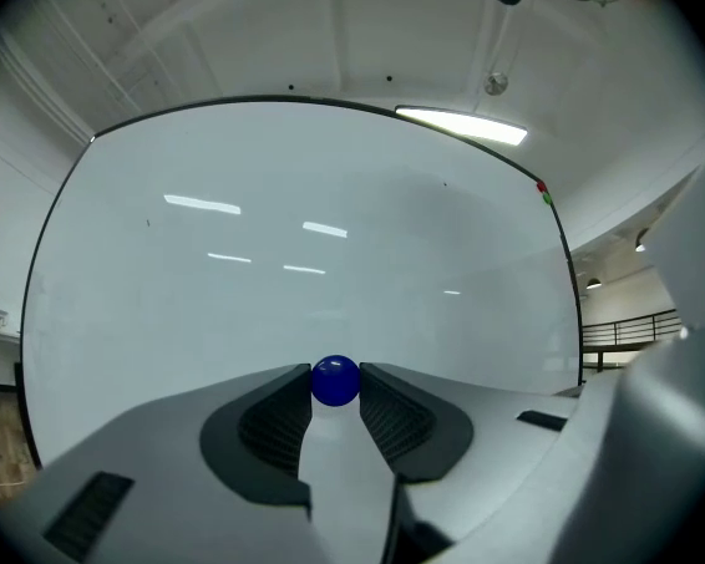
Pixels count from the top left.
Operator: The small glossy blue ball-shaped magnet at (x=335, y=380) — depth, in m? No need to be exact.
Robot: Roughly 0.10m from the viewpoint.
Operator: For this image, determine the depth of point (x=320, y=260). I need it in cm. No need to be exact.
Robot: 19cm, roughly.
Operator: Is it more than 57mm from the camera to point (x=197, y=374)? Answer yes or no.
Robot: Yes
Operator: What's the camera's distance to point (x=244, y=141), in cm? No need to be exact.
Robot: Around 20cm.
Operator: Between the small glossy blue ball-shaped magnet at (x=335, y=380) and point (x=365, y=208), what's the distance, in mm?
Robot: Just about 179mm.
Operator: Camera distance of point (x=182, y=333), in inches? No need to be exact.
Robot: Close to 6in.
